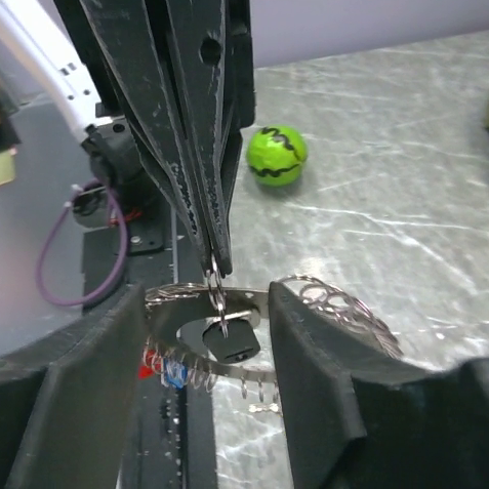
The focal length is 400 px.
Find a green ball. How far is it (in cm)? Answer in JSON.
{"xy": [277, 151], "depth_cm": 51.2}
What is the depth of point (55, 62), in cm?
42.8
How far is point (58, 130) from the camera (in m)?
0.699
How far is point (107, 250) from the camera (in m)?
0.548
